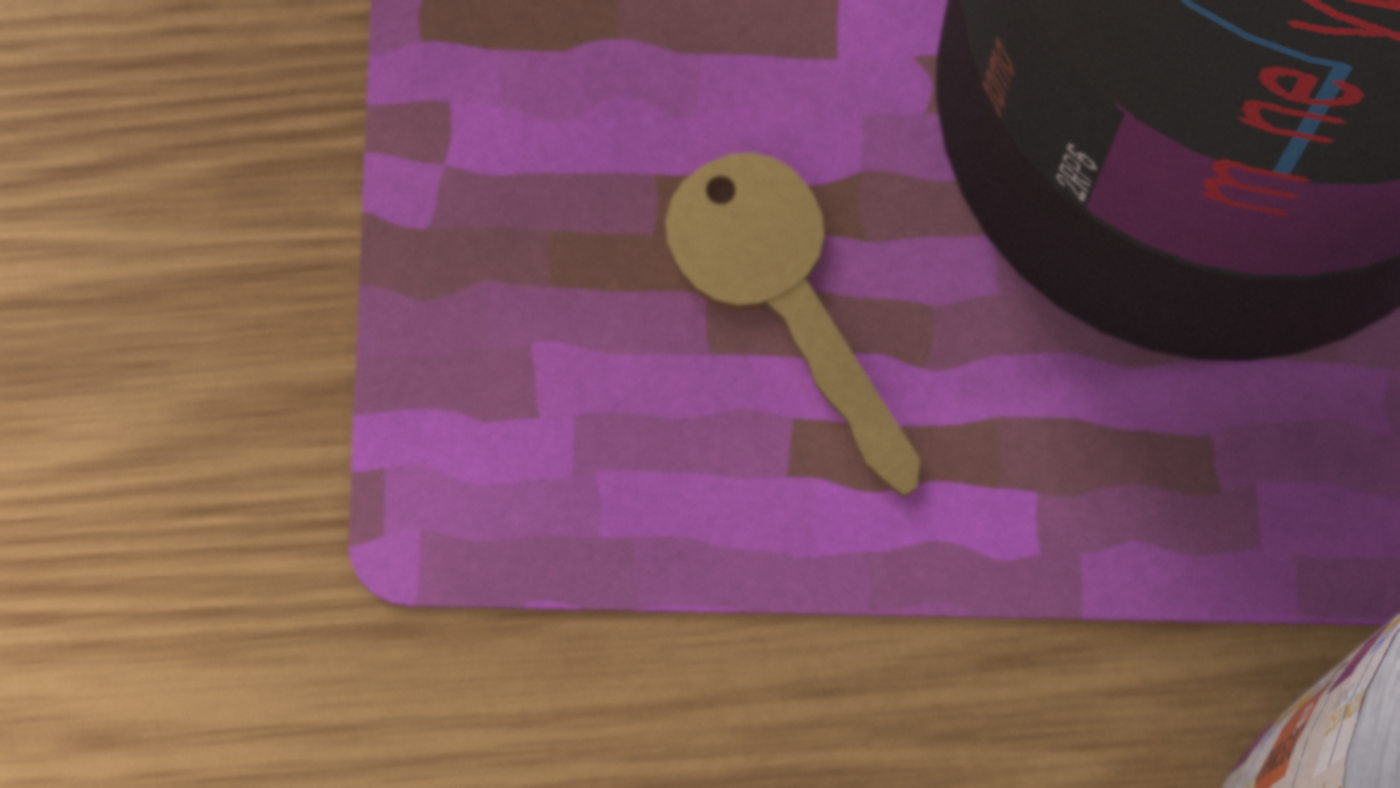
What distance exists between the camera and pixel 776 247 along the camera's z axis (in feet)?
1.505

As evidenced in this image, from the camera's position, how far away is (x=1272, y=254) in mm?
410

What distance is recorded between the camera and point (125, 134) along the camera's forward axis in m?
0.466

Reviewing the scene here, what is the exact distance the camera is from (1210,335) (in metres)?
0.447

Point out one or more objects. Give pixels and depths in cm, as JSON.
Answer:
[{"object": "key", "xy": [773, 273], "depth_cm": 45.8}]

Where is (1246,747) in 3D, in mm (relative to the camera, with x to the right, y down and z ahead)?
(70, 45, 448)

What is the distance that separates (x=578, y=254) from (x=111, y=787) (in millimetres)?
91

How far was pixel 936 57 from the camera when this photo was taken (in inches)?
18.43

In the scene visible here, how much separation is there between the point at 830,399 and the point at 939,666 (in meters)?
0.037

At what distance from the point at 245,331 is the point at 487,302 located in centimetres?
3.2

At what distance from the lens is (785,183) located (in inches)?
18.15

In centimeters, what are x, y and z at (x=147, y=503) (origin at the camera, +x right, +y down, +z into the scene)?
(-7.1, 1.4, 45.4)

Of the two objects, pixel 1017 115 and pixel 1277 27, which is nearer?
pixel 1277 27

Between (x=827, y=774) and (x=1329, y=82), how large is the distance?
5.22 inches

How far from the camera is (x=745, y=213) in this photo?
460 mm

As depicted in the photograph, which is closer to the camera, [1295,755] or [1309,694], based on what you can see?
[1295,755]

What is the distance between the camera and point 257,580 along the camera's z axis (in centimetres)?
45.2

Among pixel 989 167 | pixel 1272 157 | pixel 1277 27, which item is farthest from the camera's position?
pixel 989 167
